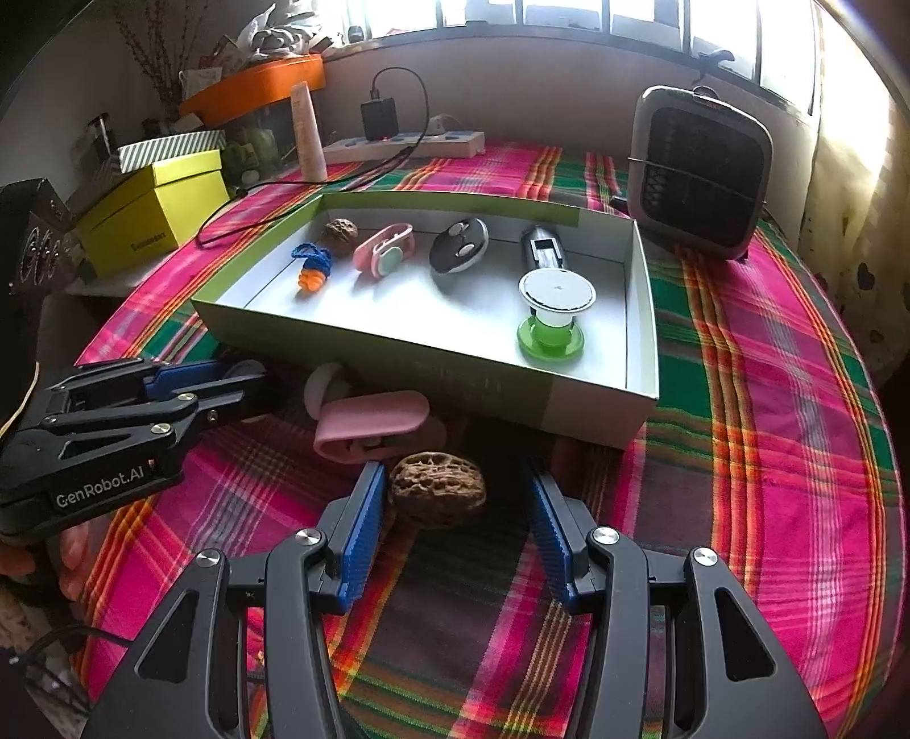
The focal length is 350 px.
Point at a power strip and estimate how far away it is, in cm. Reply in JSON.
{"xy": [397, 142], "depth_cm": 40.5}
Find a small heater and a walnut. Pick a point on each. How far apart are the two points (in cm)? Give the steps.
Small heater: pixel (699, 174), depth ~ 17.8 cm
Walnut: pixel (437, 488), depth ~ 10.3 cm
Offset in the image plane ~ 26.7 cm
Depth offset = 17.8 - 10.3 = 7.5 cm
Total distance = sqrt(offset in the image plane**2 + depth offset**2) = sqrt(26.7**2 + 7.5**2) = 27.7 cm
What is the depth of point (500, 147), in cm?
43.2
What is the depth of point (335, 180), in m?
0.387
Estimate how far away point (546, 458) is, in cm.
13.1
